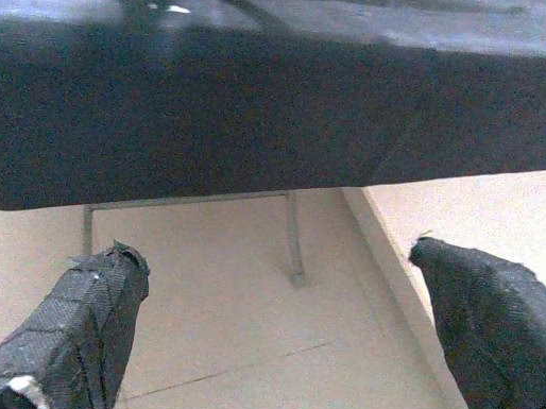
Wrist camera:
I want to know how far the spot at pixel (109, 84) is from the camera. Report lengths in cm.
21.3 centimetres
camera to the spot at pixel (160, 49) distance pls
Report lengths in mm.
209 millimetres
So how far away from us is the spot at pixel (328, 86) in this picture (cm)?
25.6 centimetres
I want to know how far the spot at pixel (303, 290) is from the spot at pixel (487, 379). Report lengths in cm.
80.2 centimetres
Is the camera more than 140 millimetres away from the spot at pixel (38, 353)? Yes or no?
no
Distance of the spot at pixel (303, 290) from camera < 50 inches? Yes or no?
yes
